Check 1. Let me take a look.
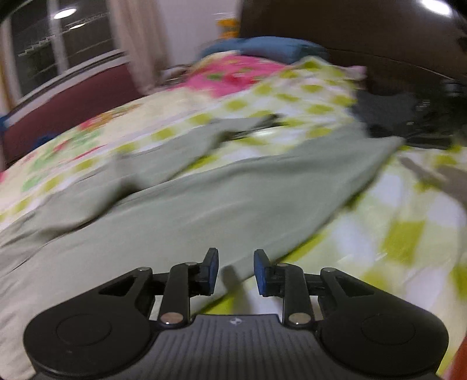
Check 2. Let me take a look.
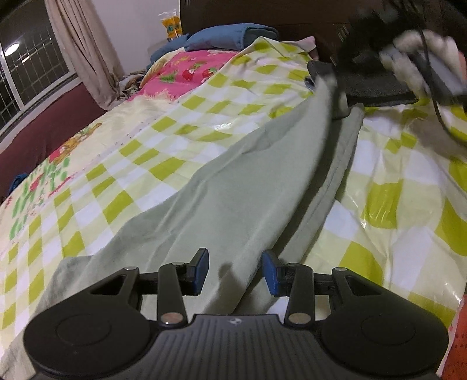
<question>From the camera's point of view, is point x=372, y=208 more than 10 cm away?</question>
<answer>Yes.</answer>
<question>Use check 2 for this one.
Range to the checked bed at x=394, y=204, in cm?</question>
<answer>19.1 cm.</answer>
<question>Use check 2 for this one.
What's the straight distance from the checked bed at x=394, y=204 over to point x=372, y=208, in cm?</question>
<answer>2.7 cm.</answer>
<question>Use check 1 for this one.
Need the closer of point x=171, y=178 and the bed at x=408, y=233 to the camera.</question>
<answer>The bed at x=408, y=233.</answer>
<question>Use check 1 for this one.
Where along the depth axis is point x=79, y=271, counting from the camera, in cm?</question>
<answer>20.2 cm.</answer>
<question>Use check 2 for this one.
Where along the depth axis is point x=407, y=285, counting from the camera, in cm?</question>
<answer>12.5 cm.</answer>
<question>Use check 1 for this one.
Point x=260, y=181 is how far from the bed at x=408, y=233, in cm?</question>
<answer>19.9 cm.</answer>
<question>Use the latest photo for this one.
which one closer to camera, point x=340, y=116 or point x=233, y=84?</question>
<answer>Point x=340, y=116.</answer>
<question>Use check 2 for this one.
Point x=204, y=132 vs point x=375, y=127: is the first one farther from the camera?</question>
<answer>Yes.</answer>
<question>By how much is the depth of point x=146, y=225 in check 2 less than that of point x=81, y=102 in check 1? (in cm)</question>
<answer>124.0 cm.</answer>
